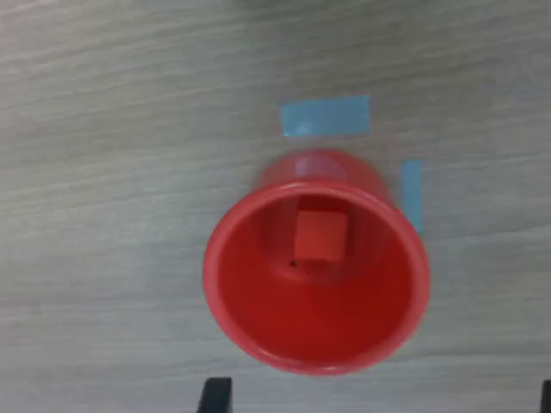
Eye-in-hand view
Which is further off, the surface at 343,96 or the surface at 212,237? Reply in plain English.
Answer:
That would be the surface at 343,96.
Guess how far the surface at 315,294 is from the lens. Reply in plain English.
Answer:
Close to 29 cm.
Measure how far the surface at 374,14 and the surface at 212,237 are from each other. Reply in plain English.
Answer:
Roughly 13 cm.
